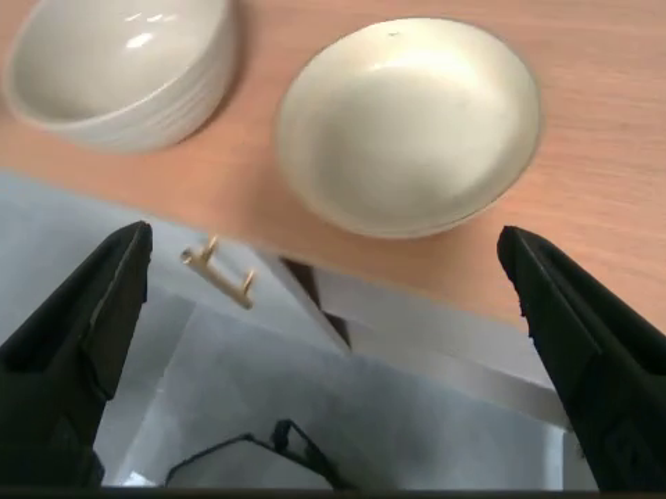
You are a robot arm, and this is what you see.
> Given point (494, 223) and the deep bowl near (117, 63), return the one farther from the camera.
The deep bowl near (117, 63).
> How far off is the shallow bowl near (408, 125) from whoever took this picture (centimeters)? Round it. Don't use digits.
Twenty-nine centimetres.
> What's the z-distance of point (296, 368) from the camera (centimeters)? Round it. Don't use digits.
One hundred centimetres.
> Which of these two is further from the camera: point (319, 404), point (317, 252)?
Point (319, 404).
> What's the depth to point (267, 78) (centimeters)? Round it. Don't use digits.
Thirty-three centimetres.
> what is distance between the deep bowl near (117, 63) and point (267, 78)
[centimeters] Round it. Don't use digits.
Eleven centimetres.
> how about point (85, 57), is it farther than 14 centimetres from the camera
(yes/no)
Yes.
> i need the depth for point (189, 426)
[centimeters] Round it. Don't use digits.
One hundred two centimetres.
